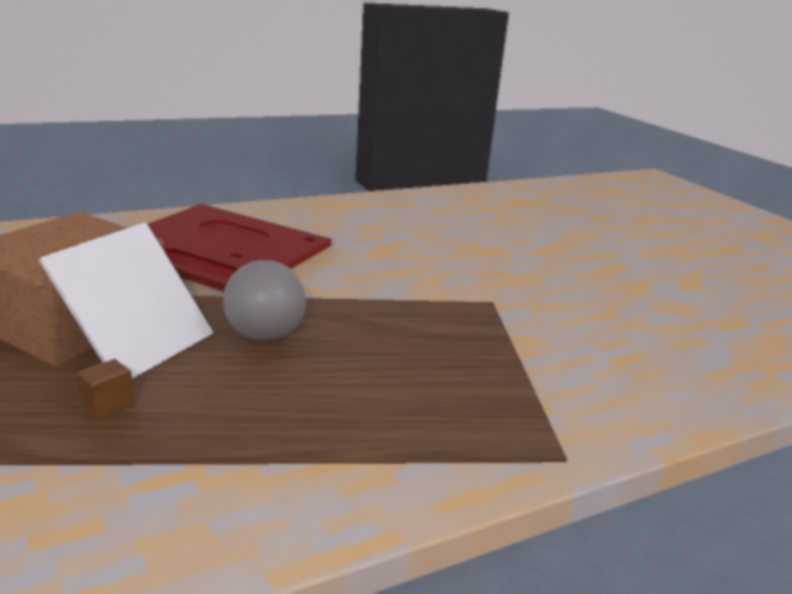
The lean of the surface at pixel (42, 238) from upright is 90°.
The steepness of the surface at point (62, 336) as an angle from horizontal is 90°.
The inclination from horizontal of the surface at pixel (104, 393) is 90°.
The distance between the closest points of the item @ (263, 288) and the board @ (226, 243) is 45 mm.
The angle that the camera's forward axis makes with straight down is 63°.
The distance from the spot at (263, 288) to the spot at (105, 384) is 134 mm.
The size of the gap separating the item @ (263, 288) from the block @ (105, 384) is 95 mm.
